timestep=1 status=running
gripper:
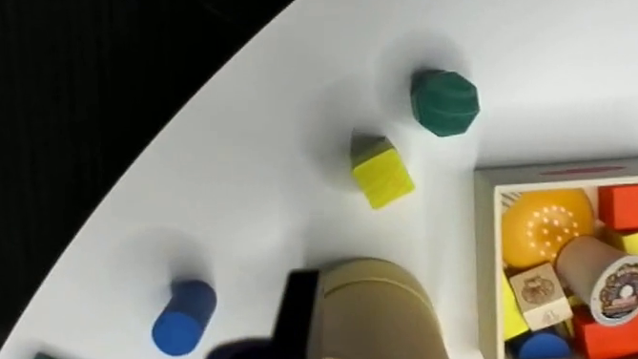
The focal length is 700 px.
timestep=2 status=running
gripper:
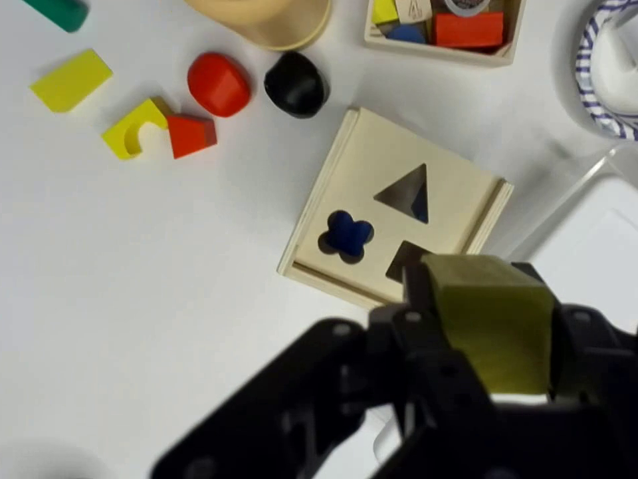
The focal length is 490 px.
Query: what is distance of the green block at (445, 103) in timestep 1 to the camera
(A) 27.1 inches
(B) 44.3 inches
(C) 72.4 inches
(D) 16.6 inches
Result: D
